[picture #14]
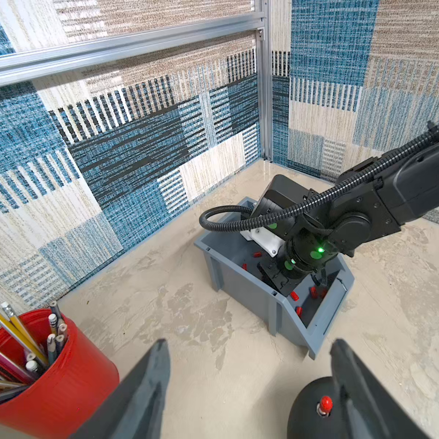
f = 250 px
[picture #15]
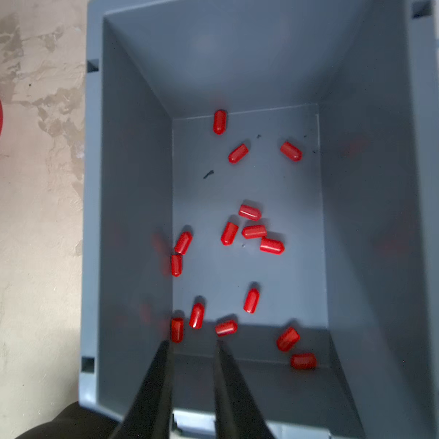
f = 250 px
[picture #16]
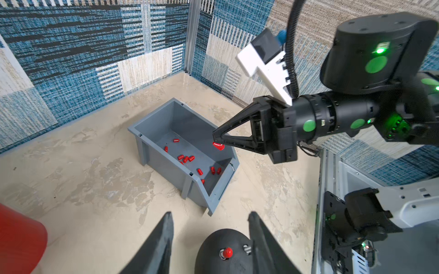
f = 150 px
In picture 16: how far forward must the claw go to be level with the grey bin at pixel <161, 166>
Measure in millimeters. 229 mm
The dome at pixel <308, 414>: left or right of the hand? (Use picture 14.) Right
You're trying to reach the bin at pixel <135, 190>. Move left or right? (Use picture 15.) Left
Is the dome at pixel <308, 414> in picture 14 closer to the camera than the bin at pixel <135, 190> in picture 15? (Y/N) N
